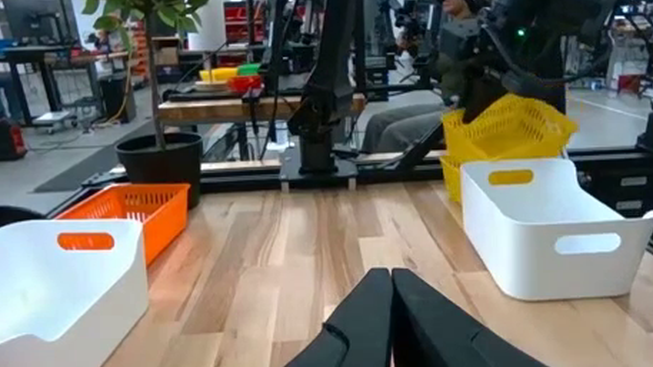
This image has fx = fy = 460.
### Depth of pixel (319,66) from the viewer (inches)? Roughly is fine.
29 inches

### Depth of pixel (7,152) from the viewer (inches)? Roughly is fine.
180 inches

### Does pixel (496,140) lie beyond 11 inches of the camera? Return a boolean.
true

### Compare the depth of pixel (626,222) and pixel (386,183). Which is farther?
pixel (386,183)

### How long would a straight line from pixel (496,140) to pixel (459,339) be (inches)? Roughly is fine.
24 inches

### Distance of pixel (560,3) from the lens (inches)? Roughly is fine.
21 inches

### Could you estimate how far pixel (459,339) is from the camera (inches)? Roughly is fine.
3 inches

